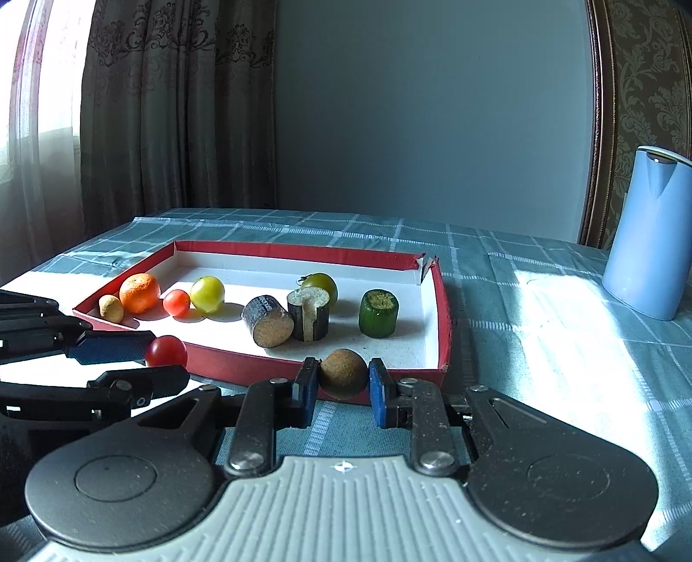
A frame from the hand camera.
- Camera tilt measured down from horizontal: 25°
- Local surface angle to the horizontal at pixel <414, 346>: 2°
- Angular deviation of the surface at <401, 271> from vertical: 19°
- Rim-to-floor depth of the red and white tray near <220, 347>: 3.1 centimetres
